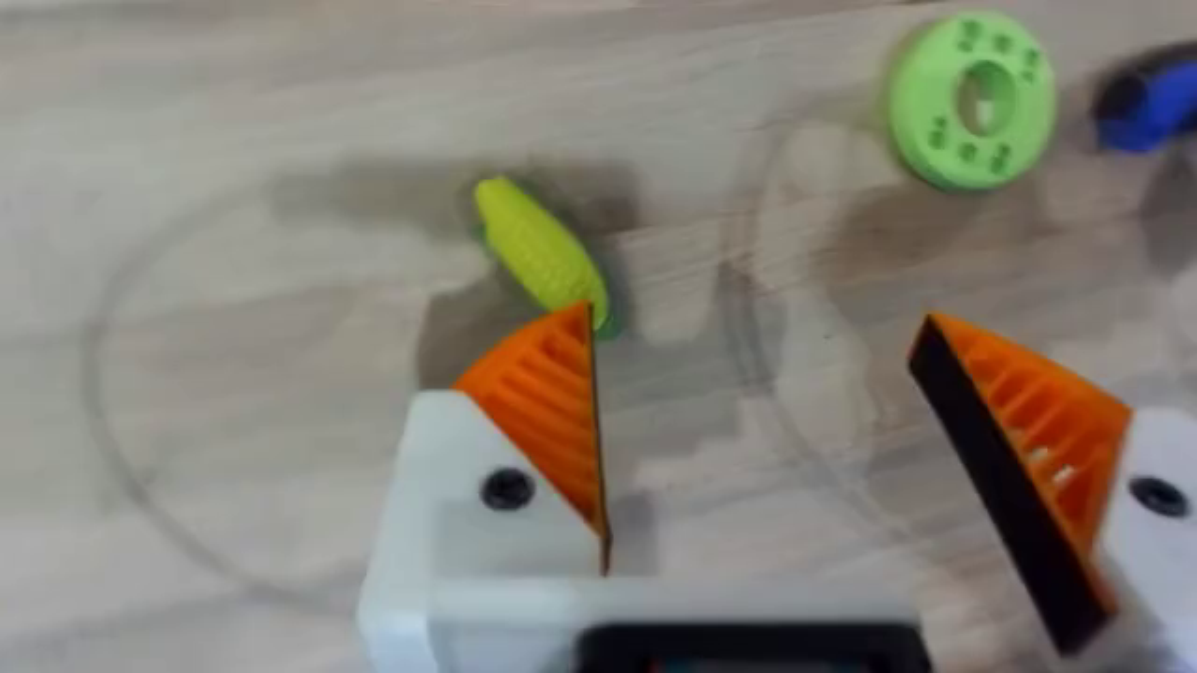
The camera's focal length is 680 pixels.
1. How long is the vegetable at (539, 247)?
0.090 m
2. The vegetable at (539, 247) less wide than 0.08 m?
yes
